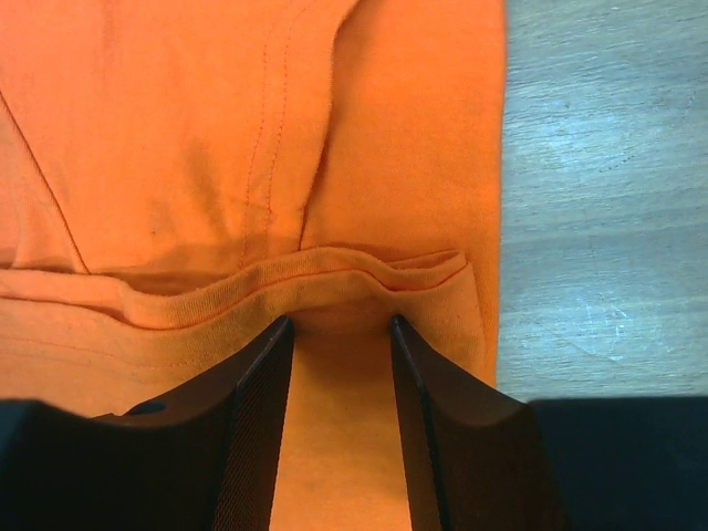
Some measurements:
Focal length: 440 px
Operator check: the orange cloth near (222, 166) left or right of TCP?
left
